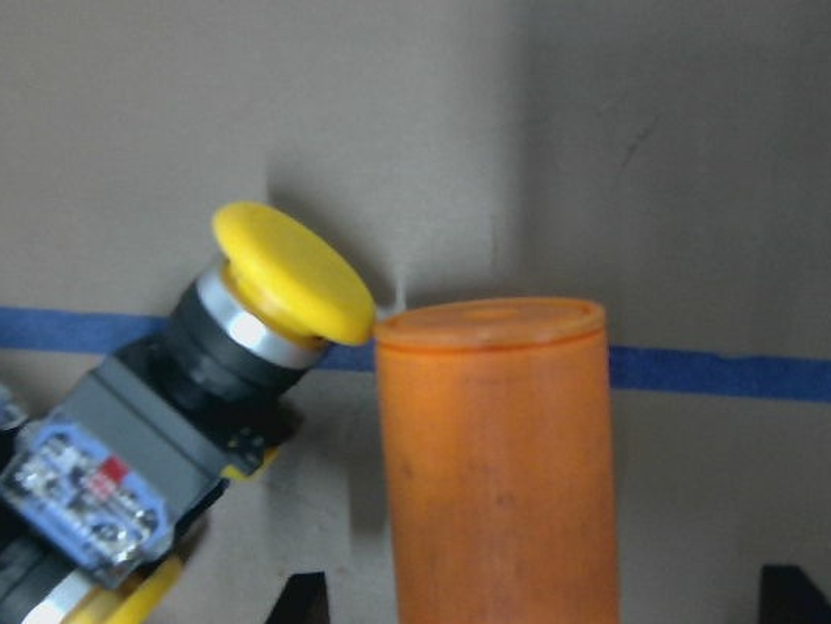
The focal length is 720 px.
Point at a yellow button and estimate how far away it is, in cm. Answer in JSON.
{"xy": [285, 271], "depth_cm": 13.6}
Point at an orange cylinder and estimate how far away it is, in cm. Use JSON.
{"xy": [494, 387], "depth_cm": 12.6}
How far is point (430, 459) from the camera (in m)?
0.13
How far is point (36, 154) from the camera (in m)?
0.17
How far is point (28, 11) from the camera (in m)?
0.16
